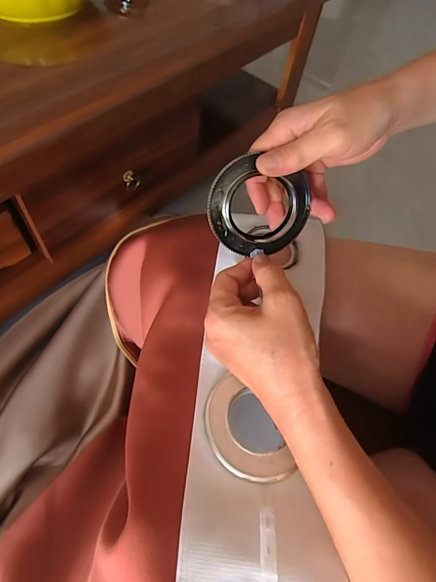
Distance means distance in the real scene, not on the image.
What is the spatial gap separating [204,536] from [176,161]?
2.322ft

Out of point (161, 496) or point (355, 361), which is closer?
point (161, 496)

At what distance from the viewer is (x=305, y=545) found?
242mm

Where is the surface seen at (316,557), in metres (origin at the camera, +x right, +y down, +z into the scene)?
(0.058, 0.156, 0.238)

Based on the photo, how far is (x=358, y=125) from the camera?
236mm

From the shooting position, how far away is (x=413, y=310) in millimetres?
366

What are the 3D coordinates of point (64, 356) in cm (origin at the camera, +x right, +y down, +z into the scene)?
(-25.9, 10.7, 61.5)

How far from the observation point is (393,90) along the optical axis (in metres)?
0.24

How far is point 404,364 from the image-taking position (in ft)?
1.23

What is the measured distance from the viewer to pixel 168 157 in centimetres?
75.3

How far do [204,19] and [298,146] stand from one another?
56.3cm

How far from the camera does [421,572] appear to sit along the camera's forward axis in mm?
207

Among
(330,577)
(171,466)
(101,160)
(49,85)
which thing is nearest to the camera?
(330,577)

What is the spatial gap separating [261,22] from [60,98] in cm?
43.9

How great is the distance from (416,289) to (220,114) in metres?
0.88

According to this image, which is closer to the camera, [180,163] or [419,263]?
[419,263]

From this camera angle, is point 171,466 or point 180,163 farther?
point 180,163

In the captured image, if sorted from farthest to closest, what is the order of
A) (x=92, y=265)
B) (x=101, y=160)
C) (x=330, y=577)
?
(x=92, y=265) → (x=101, y=160) → (x=330, y=577)

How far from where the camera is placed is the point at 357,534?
21.7cm

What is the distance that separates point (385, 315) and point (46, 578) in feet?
1.40

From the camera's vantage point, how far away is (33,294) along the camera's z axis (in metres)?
0.68

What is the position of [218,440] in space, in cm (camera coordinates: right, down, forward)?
(0.0, 10.6, 27.6)

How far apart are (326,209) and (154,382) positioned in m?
0.19
